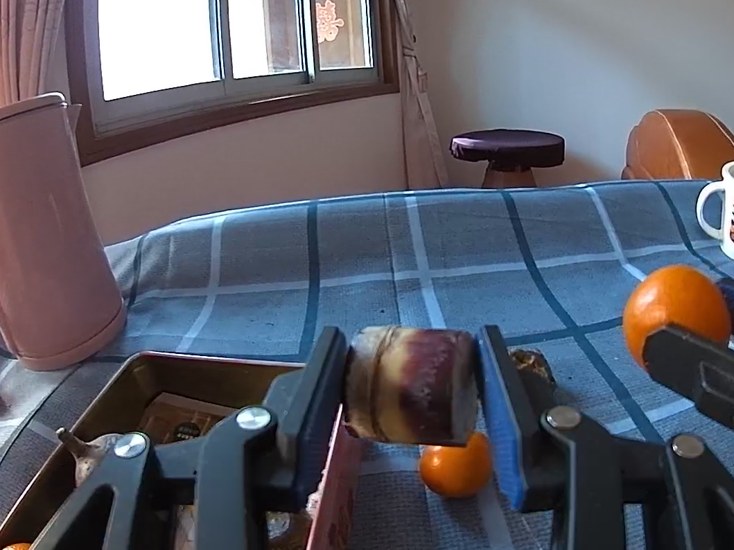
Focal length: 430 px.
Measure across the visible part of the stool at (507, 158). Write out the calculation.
Physical size ≈ 56.6 cm
Edge pixels: (454, 158), (564, 158)
Size in the image = 564 − 454 = 110 px
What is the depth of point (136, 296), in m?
0.381
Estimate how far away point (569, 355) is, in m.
0.283
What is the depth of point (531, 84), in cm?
237.2
